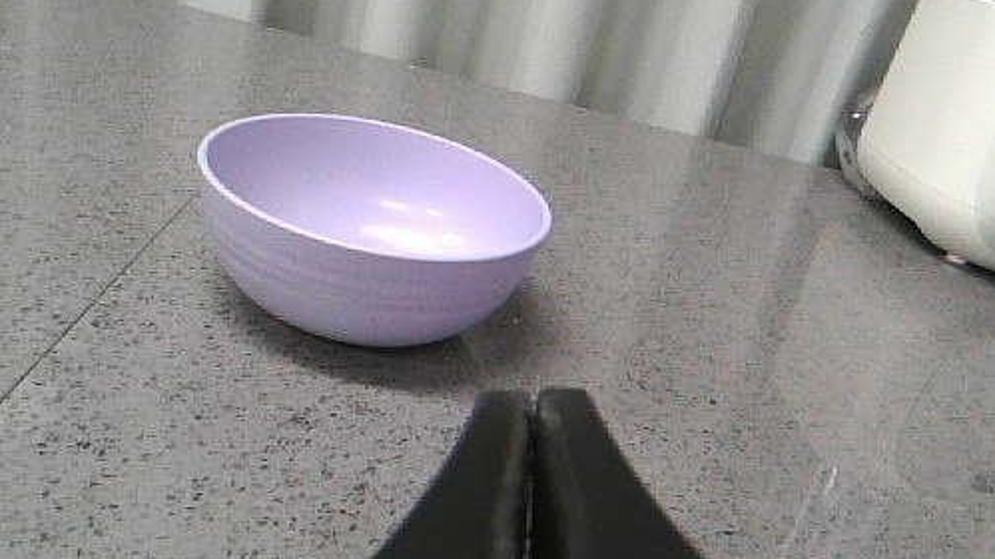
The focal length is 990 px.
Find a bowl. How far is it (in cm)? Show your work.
Position in the image: (385, 272)
Endpoints: (202, 202), (528, 261)
Size in the image = √((528 − 202)² + (261 − 202)²) = 331 px
Physical size ≈ 11.7 cm
Depth = focal length × physical size ÷ size in the image = 990 × 11.7 ÷ 331 = 35.0 cm
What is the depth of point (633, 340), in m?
0.450
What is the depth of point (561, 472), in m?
0.095
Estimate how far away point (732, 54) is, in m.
0.807
